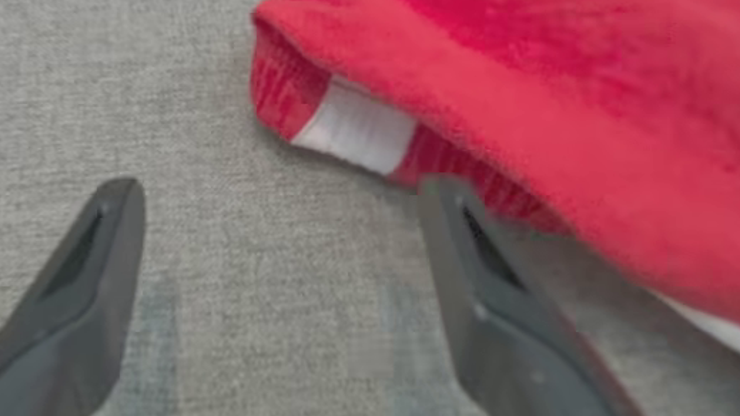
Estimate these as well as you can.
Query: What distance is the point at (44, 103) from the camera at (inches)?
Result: It's 5.8 in away.
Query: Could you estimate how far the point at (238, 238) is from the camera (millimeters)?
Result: Roughly 142 mm from the viewpoint.
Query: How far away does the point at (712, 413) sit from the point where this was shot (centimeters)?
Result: It's roughly 14.6 cm from the lens.
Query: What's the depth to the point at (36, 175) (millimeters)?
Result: Estimated at 140 mm.
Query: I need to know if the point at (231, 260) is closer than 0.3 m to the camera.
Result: yes
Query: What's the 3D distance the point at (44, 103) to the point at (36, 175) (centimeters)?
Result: Straight line: 1.8 cm.
